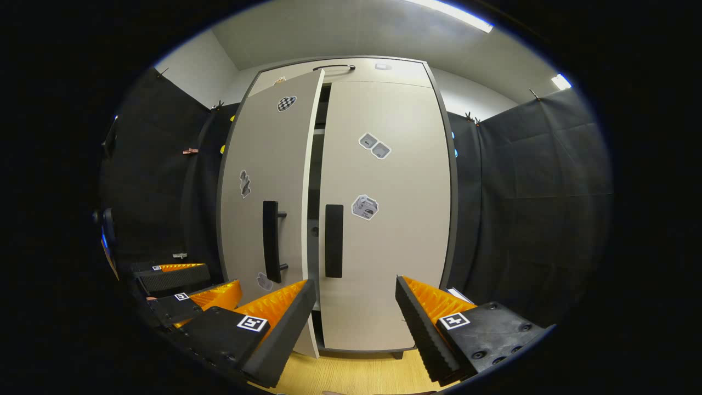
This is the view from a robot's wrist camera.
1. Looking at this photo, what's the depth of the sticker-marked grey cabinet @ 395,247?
About 29 cm.
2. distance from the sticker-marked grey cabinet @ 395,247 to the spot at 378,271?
About 6 cm.
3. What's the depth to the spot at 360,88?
About 30 cm.
